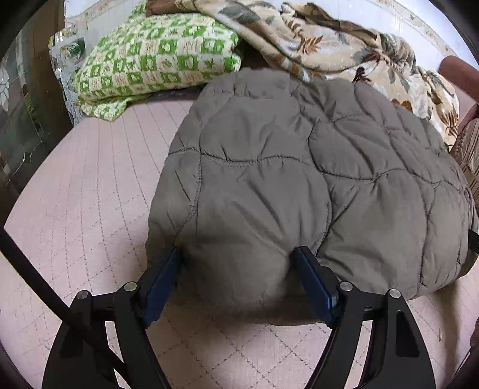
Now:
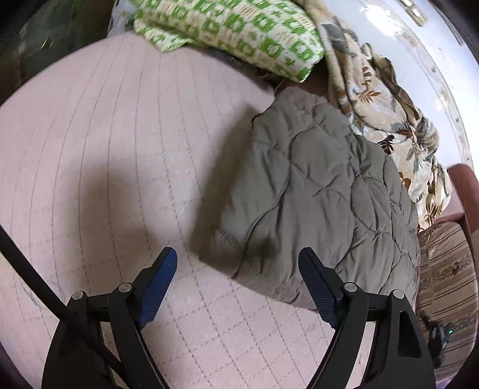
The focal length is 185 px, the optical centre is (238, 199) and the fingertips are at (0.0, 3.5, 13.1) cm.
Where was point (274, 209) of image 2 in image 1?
[193, 217]
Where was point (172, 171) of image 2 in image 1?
[128, 218]
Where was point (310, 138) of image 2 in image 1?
[221, 114]
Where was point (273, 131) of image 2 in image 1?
[184, 134]
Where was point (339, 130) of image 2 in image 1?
[273, 87]
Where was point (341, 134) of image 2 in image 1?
[277, 90]
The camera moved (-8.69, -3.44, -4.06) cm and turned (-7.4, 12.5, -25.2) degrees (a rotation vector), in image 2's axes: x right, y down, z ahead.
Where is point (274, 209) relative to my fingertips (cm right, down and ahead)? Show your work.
In image 1: (193, 217)
Lens distortion: small
Without the rotation = (193, 217) rotated by (7.4, -12.5, 25.2) degrees = (150, 162)
Parallax in x = 150 - 274 = -124 px
Pixels from centre = 150 - 238 = -88 px
Depth = (focal length · move right - pixels from centre · move ahead) / parallax = (185 · (-8.69) - (-88) · (-4.06)) / (-124) = (-1607.65 - 357.28) / (-124) = -1964.93 / (-124) = 15.8 cm
Right of the camera = (x - centre x) · depth / focal length = (274 - 238) · 15.8 / 185 = 3.1 cm
Down from the camera = (y - centre y) · depth / focal length = (209 - 199) · 15.8 / 185 = 0.9 cm
From the fingertips = (right, down, depth) - fingertips = (3.1, 0.9, 15.8) - (0.0, 3.5, 13.1) = (3.1, -2.6, 2.7) cm
Would closing now pinch that exact spot? no
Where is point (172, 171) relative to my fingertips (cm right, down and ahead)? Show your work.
In image 1: (128, 218)
Lens distortion: too large to triangulate
Depth by eye ≈ 20.0 cm
Right of the camera ≈ -7.6 cm
Down from the camera ≈ -3.2 cm
From the fingertips = (right, down, depth) - fingertips = (-7.6, -3.2, 20.0) - (0.0, 3.5, 13.1) = (-7.6, -6.7, 6.9) cm
Would closing now pinch that exact spot? no
